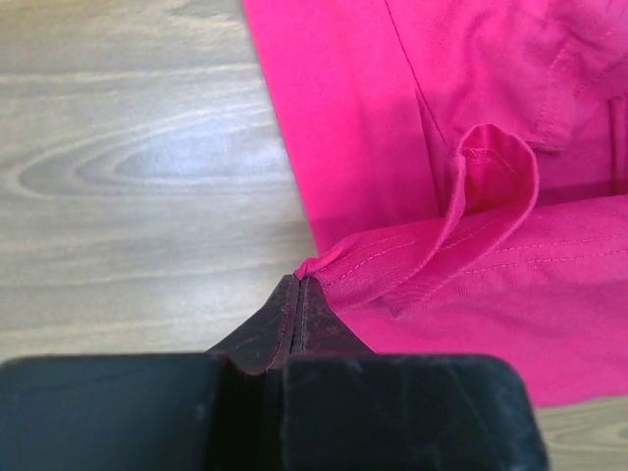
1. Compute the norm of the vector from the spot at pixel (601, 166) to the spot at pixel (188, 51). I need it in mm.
231 millimeters
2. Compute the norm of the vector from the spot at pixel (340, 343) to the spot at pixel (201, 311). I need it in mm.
172 millimeters
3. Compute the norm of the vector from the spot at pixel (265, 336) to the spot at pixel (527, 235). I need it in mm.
155 millimeters
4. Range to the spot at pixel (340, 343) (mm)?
82 millimeters
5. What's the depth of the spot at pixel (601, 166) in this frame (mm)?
209 millimeters
